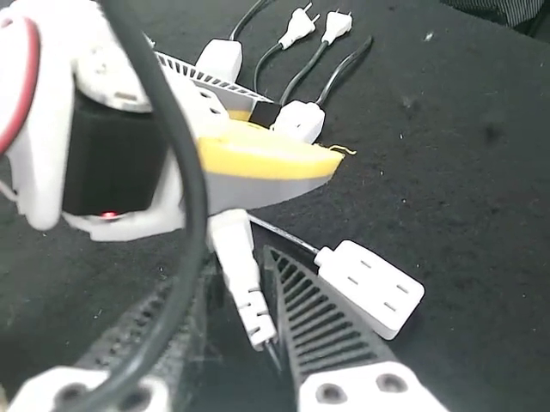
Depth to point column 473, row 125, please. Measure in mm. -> Maybe 291mm.
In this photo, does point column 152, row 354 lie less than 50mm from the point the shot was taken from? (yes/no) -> no
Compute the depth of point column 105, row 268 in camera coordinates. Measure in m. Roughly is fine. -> Point column 105, row 268 sits about 0.23m away.
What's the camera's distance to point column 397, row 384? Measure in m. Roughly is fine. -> It's 0.08m away.
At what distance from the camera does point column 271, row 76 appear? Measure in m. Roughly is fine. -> 0.33m.
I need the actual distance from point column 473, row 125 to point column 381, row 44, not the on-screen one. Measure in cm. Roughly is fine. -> Straight line: 12cm.
